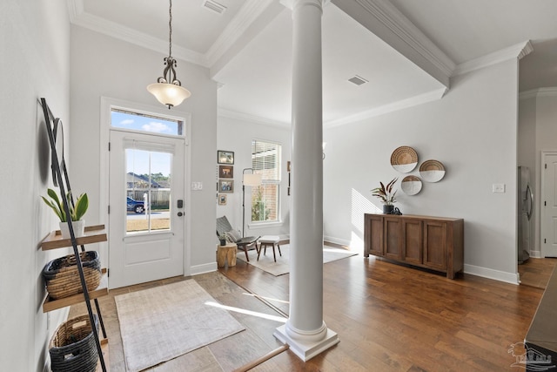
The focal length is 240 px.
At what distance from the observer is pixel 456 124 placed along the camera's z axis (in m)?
3.90

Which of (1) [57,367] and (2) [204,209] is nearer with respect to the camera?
(1) [57,367]

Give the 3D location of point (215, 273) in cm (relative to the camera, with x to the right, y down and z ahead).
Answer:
(-95, 132, 362)

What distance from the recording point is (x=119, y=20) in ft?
9.33

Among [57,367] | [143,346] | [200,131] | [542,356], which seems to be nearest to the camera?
[542,356]

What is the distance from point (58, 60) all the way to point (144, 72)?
1.22 meters

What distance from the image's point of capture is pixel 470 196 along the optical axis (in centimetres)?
375

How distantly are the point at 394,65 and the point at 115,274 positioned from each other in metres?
4.56

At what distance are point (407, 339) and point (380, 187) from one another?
328cm

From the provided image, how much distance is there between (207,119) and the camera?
12.2 ft

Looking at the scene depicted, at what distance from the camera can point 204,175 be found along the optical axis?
3.67m

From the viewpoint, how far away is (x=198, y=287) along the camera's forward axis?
310 centimetres

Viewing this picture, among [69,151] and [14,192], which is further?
[69,151]

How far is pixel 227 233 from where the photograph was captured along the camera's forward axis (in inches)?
176

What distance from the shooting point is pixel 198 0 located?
2484 mm

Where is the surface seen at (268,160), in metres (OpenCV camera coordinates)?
(-0.25, -0.63, 6.02)

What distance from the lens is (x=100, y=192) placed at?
2.93 m

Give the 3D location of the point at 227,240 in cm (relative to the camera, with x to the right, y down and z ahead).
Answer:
(-93, 99, 442)

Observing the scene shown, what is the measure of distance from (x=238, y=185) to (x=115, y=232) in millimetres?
2696

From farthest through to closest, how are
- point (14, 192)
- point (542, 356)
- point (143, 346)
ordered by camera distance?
point (143, 346)
point (14, 192)
point (542, 356)

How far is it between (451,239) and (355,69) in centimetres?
279

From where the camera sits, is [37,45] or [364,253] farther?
[364,253]

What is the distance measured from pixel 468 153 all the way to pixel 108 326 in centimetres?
513
